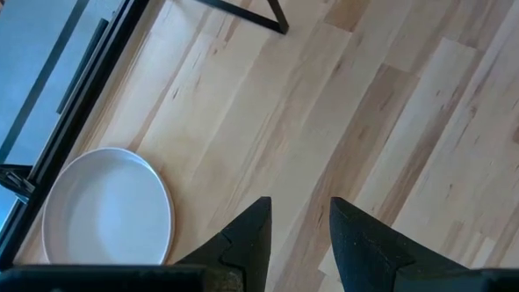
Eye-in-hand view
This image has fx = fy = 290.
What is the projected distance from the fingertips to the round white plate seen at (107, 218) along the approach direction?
219 millimetres.
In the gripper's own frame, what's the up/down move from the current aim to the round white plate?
Down by 139 millimetres.
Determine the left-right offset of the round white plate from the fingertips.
Left by 231 millimetres.
